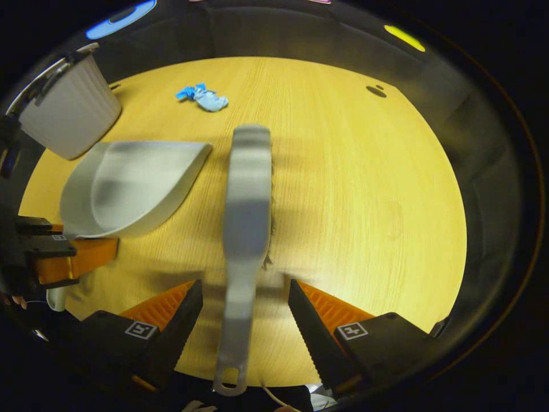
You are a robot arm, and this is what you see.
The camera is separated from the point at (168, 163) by 18.1 centimetres.
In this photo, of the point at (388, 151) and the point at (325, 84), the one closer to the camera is the point at (388, 151).
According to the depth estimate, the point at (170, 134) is 20.3 centimetres from the camera.
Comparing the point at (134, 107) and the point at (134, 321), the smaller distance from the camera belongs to the point at (134, 321).
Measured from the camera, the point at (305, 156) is 20.6 centimetres away.
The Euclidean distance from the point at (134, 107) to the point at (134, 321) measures 38.5 centimetres.
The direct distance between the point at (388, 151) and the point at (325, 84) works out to 20.0 centimetres.
